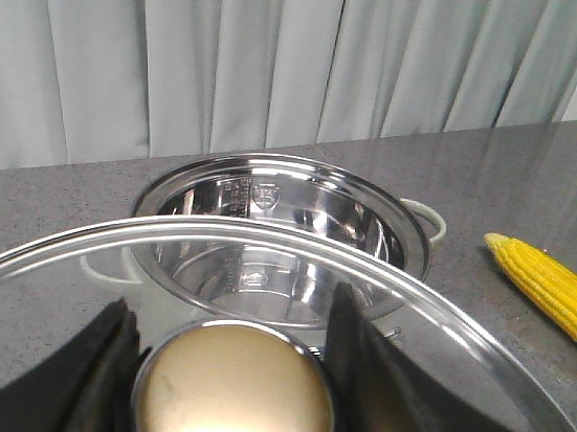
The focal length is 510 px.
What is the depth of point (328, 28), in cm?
75.0
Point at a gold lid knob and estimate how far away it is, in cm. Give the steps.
Pixel: (234, 405)
Edge pixels: (135, 422), (329, 393)
Apparent size = √((329 − 135)² + (422 − 393)²) = 196 px
Physical size ≈ 3.7 cm
Depth = focal length × physical size ÷ apparent size = 510 × 3.7 ÷ 196 = 9.6 cm
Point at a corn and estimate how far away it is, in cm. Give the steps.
Pixel: (548, 282)
Edge pixels: (525, 293), (556, 260)
Apparent size = √((556 − 525)² + (293 − 260)²) = 45 px
Physical size ≈ 4.8 cm
Depth = focal length × physical size ÷ apparent size = 510 × 4.8 ÷ 45 = 54.4 cm
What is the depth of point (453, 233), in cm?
66.7
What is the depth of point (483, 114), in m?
0.967
